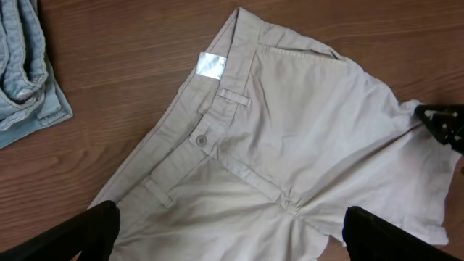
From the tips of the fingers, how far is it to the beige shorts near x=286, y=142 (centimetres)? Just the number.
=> 32.6
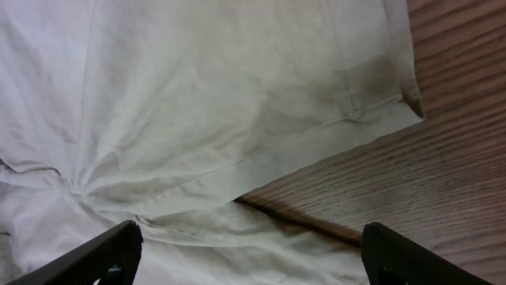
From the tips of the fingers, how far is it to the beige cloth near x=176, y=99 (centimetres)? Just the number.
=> 14.3
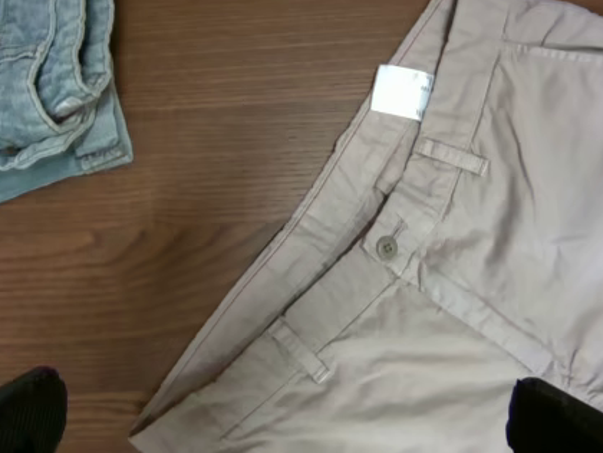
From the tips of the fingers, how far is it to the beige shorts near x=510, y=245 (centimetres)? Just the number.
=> 32.1
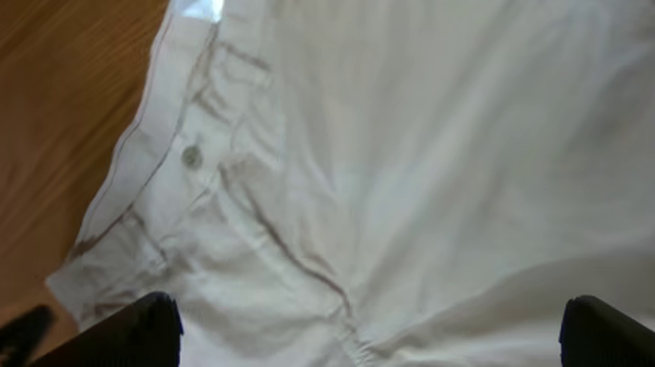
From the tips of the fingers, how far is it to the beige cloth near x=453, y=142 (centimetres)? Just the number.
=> 21.6
